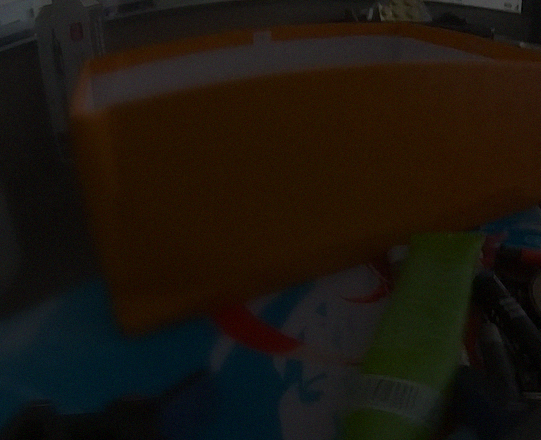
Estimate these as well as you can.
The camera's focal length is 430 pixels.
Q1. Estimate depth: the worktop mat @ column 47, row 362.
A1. 0.176 meters.

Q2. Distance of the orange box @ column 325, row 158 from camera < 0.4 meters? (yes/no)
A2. Yes.

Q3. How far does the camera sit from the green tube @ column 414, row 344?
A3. 0.142 meters.

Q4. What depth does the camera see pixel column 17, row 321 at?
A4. 0.203 meters.

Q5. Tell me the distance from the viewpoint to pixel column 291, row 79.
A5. 0.159 meters.

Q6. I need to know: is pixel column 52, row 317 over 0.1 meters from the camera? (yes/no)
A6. Yes.

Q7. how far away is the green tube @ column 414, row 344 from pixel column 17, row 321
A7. 0.201 meters.

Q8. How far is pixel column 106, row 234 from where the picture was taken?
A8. 0.159 meters.

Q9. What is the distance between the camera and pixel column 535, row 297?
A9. 0.162 meters.

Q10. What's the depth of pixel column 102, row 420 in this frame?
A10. 0.084 meters.

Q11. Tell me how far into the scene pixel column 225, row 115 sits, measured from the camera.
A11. 0.156 meters.

